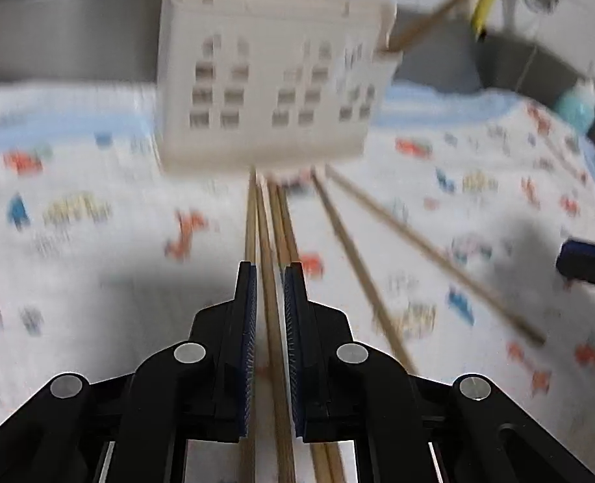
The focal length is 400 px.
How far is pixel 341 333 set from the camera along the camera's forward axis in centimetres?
9.6

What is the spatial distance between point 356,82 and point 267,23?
99 millimetres

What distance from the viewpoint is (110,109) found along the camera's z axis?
0.318 meters

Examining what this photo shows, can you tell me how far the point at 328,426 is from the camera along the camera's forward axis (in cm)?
7.5

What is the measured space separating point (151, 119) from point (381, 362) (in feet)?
1.051

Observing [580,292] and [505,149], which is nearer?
[580,292]

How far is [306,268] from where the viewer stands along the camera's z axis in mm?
275

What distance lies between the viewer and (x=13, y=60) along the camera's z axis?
0.846ft

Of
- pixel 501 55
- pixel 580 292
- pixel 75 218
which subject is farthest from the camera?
pixel 501 55

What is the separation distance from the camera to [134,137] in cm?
31.4

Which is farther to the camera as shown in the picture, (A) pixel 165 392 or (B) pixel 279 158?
(B) pixel 279 158

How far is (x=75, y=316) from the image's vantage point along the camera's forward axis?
0.205m

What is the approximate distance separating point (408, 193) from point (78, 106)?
1.022 feet

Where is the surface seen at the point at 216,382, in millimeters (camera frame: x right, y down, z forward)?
(-17, 31, 81)

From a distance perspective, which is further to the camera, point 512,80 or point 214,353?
point 512,80

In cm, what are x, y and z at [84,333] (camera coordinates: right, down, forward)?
(-11.9, 5.7, 20.0)

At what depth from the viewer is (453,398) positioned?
73mm

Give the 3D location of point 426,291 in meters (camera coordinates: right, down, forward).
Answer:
(0.095, 0.039, 0.285)

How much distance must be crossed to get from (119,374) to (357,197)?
0.758 feet

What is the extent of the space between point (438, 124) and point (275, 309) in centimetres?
34.7

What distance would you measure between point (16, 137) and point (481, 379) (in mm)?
358

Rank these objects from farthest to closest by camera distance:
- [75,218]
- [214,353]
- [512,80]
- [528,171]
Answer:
[512,80] → [528,171] → [75,218] → [214,353]

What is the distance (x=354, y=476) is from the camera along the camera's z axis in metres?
0.190
